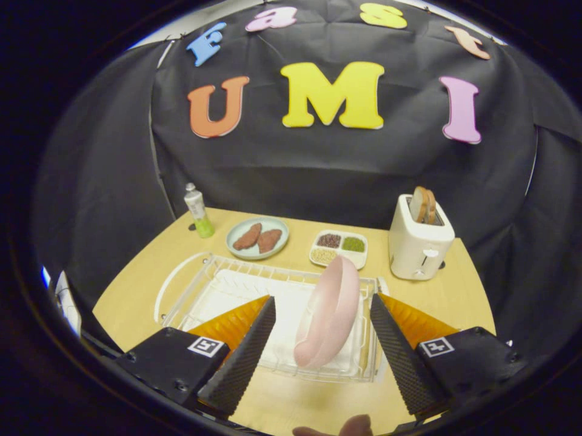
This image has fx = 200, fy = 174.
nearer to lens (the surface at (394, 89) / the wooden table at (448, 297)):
The wooden table at (448, 297).
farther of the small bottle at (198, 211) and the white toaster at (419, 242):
The small bottle.
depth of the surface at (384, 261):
48.3cm.
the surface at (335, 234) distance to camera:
60.8cm.
